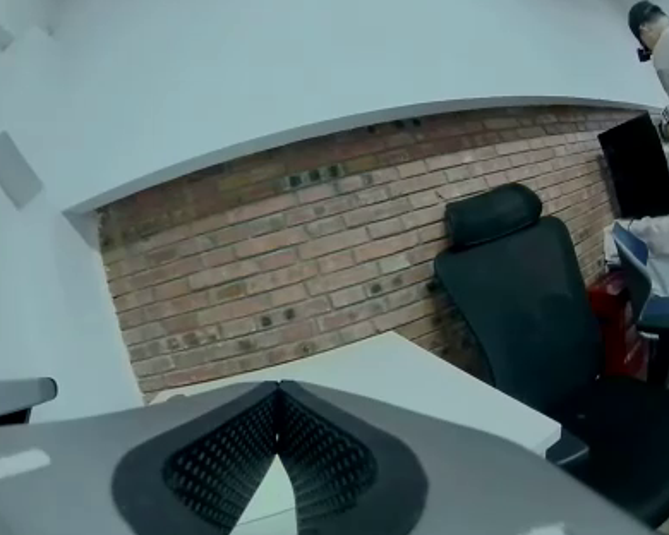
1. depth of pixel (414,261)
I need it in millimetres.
It's roughly 884 millimetres from the lens.
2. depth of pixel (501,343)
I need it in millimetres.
It's roughly 706 millimetres from the lens.
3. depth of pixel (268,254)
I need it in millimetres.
It's roughly 792 millimetres from the lens.
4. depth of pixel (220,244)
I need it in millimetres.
It's roughly 763 millimetres from the lens.
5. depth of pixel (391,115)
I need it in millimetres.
It's roughly 790 millimetres from the lens.
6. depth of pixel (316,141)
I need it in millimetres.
It's roughly 828 millimetres from the lens.
